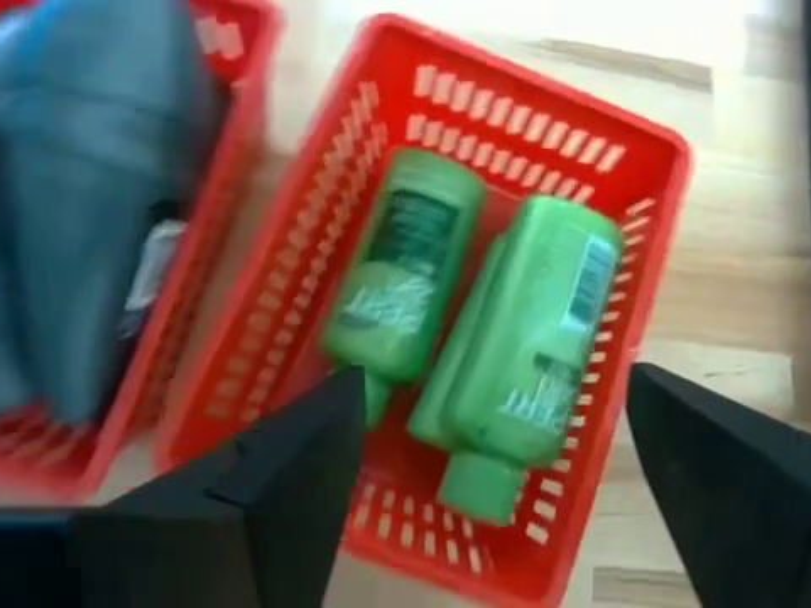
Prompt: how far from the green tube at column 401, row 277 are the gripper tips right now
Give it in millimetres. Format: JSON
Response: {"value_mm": 89}

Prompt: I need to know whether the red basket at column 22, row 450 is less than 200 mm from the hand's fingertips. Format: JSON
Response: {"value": true}

